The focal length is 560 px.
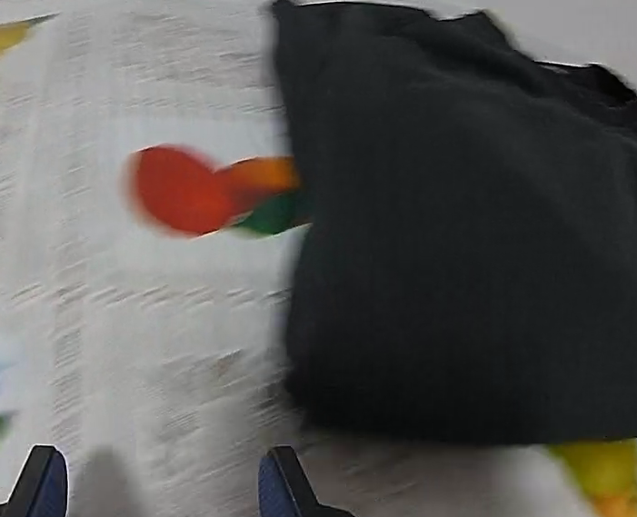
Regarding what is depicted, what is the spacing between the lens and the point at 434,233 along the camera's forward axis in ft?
0.690

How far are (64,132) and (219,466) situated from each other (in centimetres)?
16.3

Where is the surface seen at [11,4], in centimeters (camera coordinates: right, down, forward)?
(-18.9, -17.5, 30.2)

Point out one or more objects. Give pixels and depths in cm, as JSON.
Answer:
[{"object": "desk", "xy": [79, 252], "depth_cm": 18.1}, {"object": "dark garment", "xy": [517, 252], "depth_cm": 22.1}]

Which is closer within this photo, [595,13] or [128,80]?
[128,80]

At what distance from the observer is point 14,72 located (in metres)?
0.248

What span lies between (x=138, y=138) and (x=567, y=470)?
0.222 meters

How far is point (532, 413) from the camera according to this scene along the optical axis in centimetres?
18.0

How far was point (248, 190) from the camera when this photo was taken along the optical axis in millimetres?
230

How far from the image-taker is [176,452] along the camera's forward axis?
0.472 feet

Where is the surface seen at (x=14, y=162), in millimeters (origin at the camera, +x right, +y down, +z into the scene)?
(-122, -42, 202)

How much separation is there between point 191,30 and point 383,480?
287 mm

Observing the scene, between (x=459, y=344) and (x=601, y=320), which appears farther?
(x=601, y=320)

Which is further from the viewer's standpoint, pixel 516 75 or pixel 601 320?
pixel 516 75

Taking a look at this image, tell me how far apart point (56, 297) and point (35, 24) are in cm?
21.7

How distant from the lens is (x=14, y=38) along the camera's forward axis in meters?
0.271

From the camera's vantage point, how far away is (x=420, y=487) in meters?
0.161

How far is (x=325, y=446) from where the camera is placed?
0.528ft
